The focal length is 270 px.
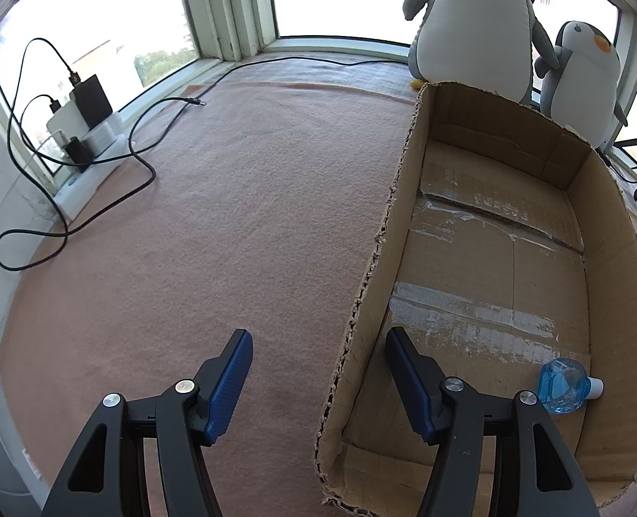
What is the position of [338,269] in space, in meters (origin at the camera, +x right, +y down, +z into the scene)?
(0.011, 0.006, 0.153)

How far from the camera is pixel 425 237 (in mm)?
157

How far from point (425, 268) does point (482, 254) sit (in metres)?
0.042

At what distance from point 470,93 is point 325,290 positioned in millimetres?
194

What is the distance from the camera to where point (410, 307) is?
0.134 meters

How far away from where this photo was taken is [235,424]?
0.111 m

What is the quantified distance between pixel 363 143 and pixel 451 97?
89mm

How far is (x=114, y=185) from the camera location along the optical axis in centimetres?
22.3

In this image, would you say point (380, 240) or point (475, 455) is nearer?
point (475, 455)

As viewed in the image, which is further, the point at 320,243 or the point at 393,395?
the point at 320,243

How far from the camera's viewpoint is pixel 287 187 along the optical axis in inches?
7.54

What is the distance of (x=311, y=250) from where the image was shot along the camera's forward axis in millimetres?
161

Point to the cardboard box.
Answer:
(620,253)

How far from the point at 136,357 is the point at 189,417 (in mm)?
100

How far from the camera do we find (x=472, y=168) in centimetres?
18.7

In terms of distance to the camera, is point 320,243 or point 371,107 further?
point 371,107

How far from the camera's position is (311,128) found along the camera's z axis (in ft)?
0.763

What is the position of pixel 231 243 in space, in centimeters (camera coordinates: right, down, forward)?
(-5.7, -1.0, 16.9)
